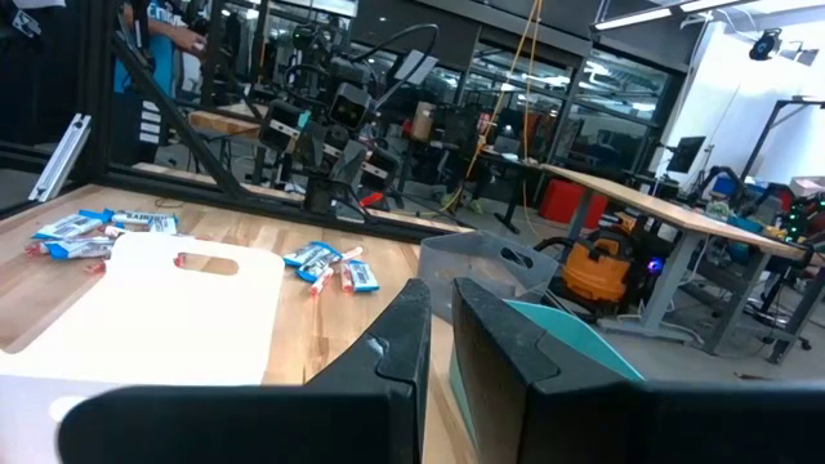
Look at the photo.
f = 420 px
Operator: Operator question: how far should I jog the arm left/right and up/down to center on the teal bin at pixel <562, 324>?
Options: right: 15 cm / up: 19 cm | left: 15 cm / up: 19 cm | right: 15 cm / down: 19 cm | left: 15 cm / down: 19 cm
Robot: right: 15 cm / down: 19 cm
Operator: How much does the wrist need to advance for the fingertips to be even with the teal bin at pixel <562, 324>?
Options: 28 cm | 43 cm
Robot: 28 cm
